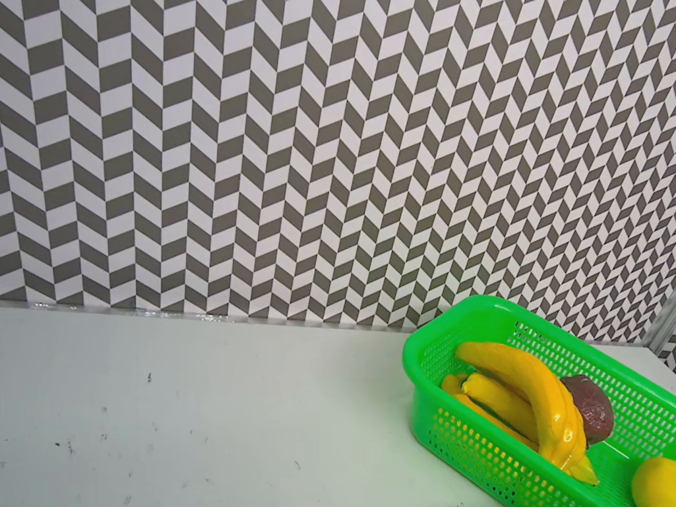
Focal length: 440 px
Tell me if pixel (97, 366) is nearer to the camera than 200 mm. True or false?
False.
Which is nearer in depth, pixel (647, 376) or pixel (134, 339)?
Pixel (134, 339).
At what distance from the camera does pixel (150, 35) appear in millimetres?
495 mm.
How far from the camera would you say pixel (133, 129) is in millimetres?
527 mm.
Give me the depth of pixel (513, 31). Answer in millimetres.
527 mm.
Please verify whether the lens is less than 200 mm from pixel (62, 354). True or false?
False.
